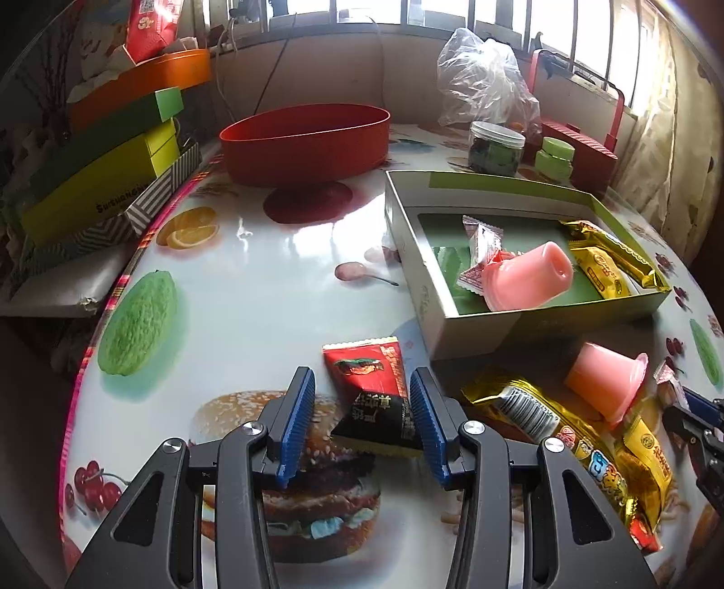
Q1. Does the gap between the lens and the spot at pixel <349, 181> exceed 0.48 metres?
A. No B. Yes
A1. A

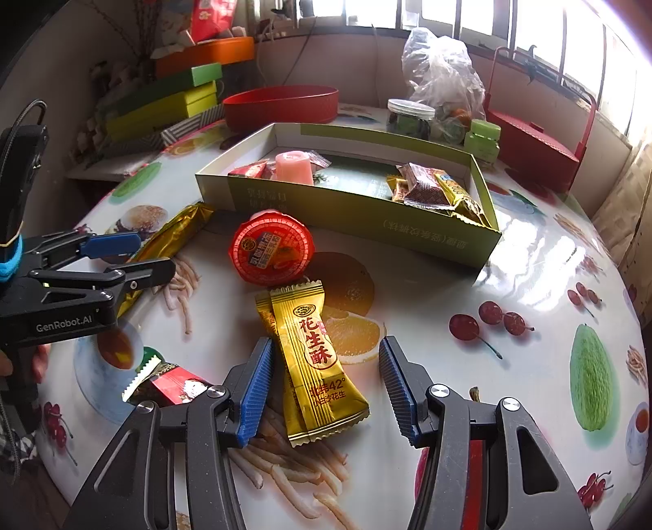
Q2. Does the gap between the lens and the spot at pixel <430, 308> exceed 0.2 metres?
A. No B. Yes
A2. A

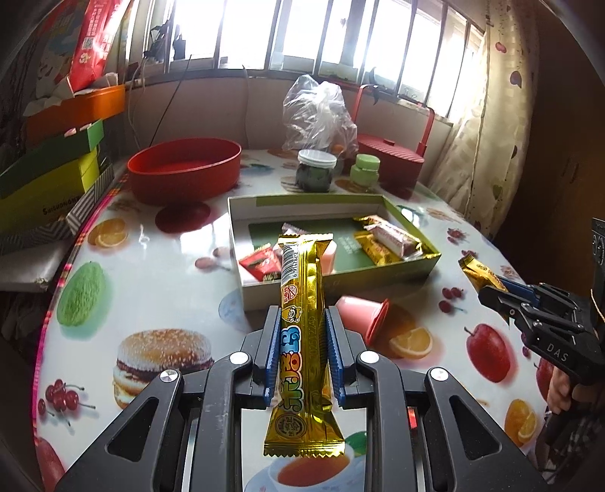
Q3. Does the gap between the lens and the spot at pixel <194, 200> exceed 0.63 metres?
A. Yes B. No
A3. B

